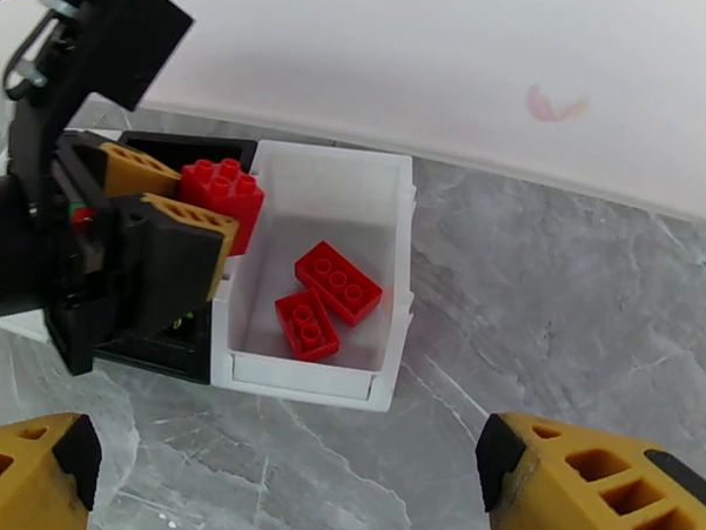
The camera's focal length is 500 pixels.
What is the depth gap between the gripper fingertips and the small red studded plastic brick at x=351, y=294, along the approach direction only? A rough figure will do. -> 235 mm
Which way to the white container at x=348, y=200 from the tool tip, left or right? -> right
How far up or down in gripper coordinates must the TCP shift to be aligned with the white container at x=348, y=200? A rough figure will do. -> 99 mm down
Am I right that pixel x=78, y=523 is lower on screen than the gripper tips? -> yes
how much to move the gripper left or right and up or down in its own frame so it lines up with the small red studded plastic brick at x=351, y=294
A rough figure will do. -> 51 mm to the right; 143 mm down
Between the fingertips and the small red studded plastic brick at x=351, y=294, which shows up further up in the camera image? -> the small red studded plastic brick at x=351, y=294
